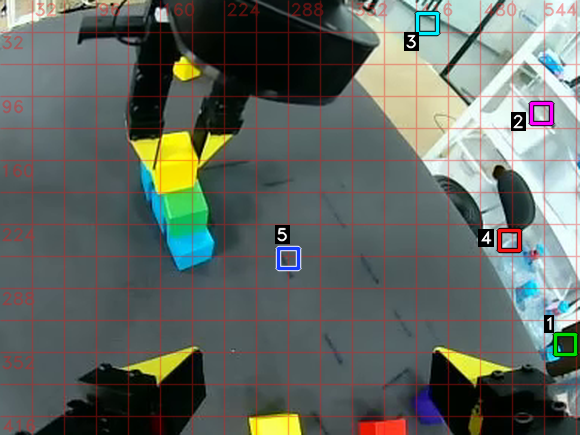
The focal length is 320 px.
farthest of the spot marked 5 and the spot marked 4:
spot marked 4
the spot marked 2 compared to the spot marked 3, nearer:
spot marked 2
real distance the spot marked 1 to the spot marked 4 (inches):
30.3
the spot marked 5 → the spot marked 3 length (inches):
137.9
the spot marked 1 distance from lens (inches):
42.2
